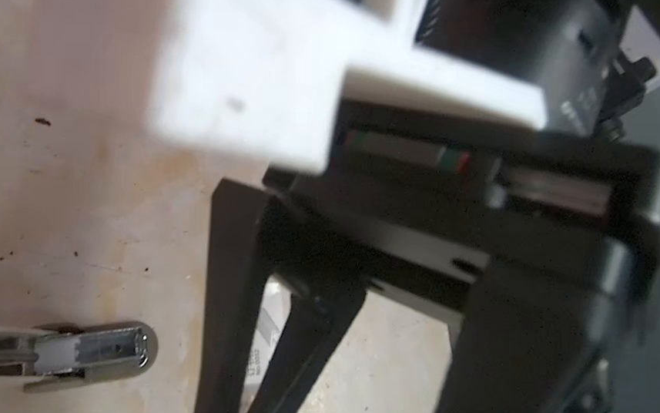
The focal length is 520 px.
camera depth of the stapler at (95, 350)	27 cm
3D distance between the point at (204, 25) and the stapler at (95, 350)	26 cm
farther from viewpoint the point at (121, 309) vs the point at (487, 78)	the point at (121, 309)
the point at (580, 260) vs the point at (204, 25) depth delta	4 cm
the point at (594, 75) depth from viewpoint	14 cm
